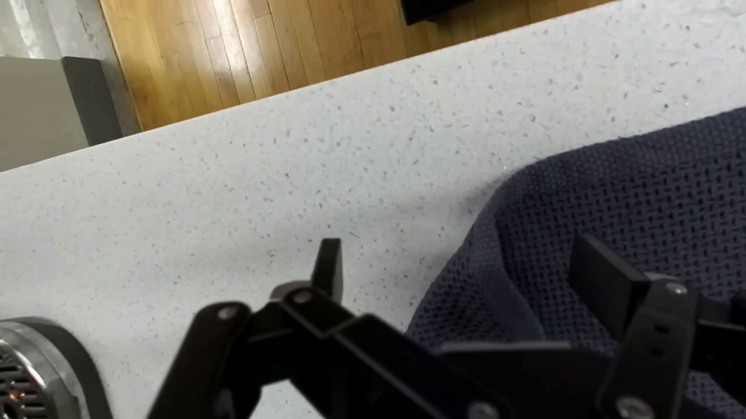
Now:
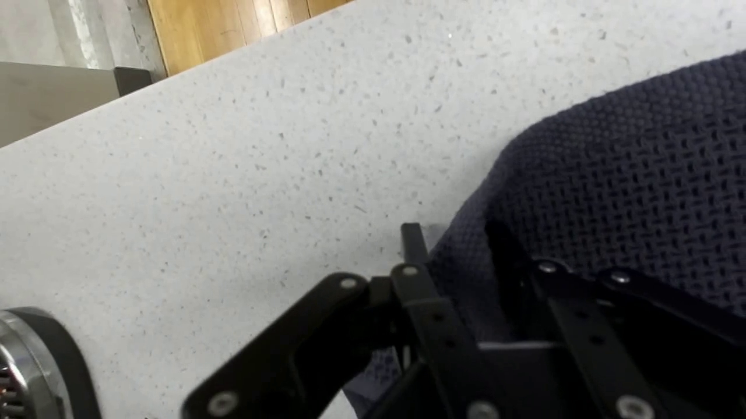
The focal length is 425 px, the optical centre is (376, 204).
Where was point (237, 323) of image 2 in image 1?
hidden
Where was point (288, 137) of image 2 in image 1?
[292, 176]
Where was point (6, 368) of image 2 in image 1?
[25, 372]
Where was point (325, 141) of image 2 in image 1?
[324, 181]
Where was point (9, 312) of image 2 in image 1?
[17, 322]
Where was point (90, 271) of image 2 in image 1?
[100, 284]
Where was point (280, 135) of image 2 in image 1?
[285, 174]
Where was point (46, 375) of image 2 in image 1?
[64, 377]
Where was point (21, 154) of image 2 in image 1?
[26, 178]
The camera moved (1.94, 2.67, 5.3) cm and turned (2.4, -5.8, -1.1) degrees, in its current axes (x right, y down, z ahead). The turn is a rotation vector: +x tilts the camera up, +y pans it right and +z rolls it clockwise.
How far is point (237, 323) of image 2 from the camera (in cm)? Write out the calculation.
Same point in image 1: hidden, so can't triangulate
Estimated depth ≈ 25.4 cm
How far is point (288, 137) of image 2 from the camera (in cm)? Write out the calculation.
Same point in image 1: (292, 176)
Lens distortion: small
Corrected for the turn = (292, 176) rotated by (-2.4, 5.8, 1.1) degrees = (336, 193)
Parallax in y = 193 - 137 = 56 px
Pixels from centre = 193 - 204 = -11 px
Depth = (focal length × move down - pixels from centre × move ahead) / parallax = (425 × 2.67 - (-11) × 5.3) / 56 = (1134.75 - (-58.3)) / 56 = 1193.05 / 56 = 21.3 cm
